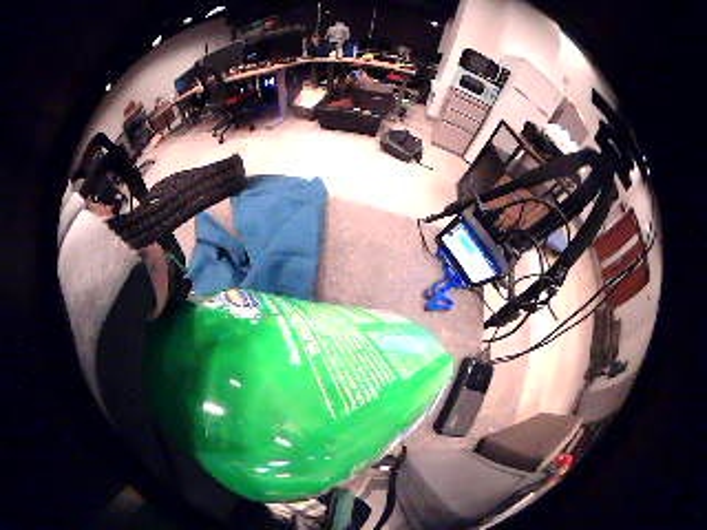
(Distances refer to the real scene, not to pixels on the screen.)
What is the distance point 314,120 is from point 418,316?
212.8 cm

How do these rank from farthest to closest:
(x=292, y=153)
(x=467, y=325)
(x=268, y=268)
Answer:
(x=292, y=153), (x=467, y=325), (x=268, y=268)

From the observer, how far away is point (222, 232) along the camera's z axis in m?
0.238

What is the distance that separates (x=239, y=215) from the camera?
0.885 feet

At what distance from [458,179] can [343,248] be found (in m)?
1.462

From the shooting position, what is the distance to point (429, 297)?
0.283 metres

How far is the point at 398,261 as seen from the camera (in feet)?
1.020

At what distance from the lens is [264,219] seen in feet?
0.839

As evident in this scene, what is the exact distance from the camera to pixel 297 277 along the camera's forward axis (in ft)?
0.684

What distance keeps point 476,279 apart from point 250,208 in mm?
448

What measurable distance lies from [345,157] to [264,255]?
1299 millimetres

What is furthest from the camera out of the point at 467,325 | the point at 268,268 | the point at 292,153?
the point at 292,153

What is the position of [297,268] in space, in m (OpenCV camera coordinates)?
(-0.081, 0.017, 0.211)

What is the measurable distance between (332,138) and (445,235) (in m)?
1.542

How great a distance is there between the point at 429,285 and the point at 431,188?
1124 millimetres

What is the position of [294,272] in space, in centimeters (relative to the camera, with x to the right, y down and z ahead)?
(-8.3, 2.3, 20.9)

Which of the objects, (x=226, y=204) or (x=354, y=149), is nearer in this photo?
(x=226, y=204)

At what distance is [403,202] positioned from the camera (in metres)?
1.079

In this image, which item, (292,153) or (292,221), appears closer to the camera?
(292,221)

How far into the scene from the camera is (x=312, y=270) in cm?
21.6

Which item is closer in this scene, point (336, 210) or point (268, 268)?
point (268, 268)

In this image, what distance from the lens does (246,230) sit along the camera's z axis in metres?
0.253

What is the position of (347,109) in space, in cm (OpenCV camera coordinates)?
(-9.9, -133.1, 119.8)
